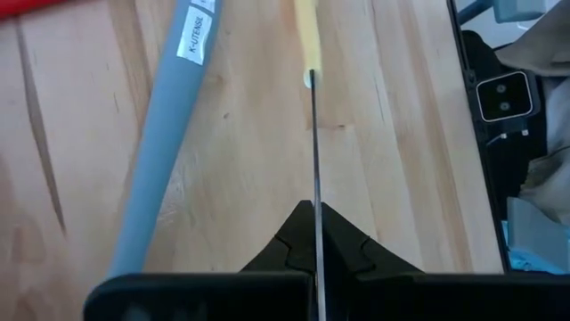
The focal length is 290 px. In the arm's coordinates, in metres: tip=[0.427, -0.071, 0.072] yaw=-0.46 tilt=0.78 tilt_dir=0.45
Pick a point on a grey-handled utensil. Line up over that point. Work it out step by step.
Grey-handled utensil: at (165, 134)
Going straight down, the gripper lands at: (252, 220)
Error right in the image: about -0.050 m
Error up in the image: about 0.034 m
Image right, in the arm's axes = (cos(yaw), sin(yaw)) = (cos(-0.46), sin(-0.46)) = (0.896, -0.444)
Image up, in the arm's axes = (-sin(yaw), cos(yaw)) = (0.444, 0.896)
Move = error right * image right + error up * image up = -0.050 * (0.896, -0.444) + 0.034 * (0.444, 0.896) = (-0.030, 0.053) m
Goal = tip + move = (0.427, -0.071) + (-0.030, 0.053) = (0.397, -0.018) m
Length of the move = sqrt((-0.030)^2 + 0.053^2) = 0.061 m
Lined up before moving (within 0.02 m)? 0.061 >= 0.02, so no
